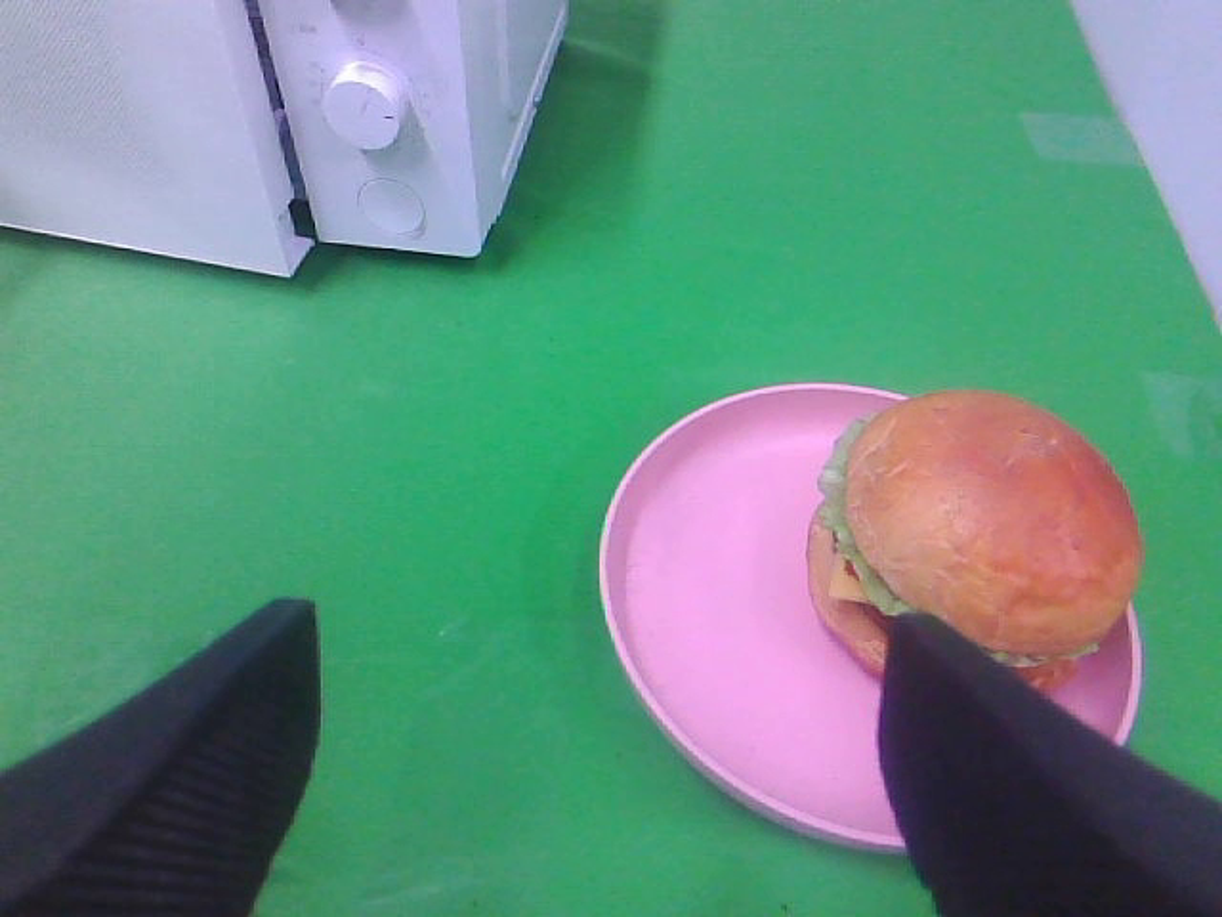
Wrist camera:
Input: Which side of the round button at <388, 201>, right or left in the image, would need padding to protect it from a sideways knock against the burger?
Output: right
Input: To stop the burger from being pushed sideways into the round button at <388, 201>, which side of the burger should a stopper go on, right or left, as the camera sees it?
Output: left
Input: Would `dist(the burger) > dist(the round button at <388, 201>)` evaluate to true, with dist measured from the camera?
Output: no
